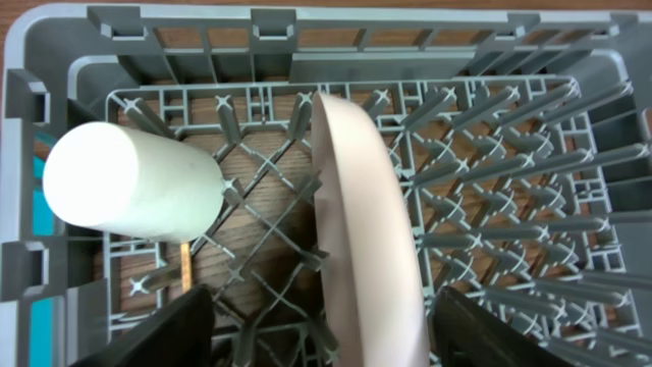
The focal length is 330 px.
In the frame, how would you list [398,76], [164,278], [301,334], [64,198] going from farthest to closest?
1. [398,76]
2. [301,334]
3. [164,278]
4. [64,198]

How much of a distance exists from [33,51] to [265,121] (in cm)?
15.2

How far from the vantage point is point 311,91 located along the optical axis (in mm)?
305

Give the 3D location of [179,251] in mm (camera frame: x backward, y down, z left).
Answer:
(-268, 56, 117)

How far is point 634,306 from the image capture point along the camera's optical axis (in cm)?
29.7

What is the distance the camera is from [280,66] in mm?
277

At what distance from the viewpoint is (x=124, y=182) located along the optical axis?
172mm

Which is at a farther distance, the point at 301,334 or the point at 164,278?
the point at 301,334

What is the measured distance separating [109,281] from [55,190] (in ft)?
0.329

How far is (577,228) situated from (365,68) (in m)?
0.207

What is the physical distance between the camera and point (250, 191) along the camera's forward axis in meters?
0.284

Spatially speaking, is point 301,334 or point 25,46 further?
point 301,334

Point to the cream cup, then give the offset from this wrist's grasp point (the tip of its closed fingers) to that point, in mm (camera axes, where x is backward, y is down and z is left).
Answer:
(133, 184), offset (-78, -34, 99)

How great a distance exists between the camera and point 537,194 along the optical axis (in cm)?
31.0

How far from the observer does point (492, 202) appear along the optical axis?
308mm

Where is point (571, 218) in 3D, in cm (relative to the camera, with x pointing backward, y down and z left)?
(-25.3, 2.8, -19.1)

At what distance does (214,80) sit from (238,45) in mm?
47

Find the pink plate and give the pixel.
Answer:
(356, 224)

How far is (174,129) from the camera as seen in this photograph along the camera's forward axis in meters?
0.272
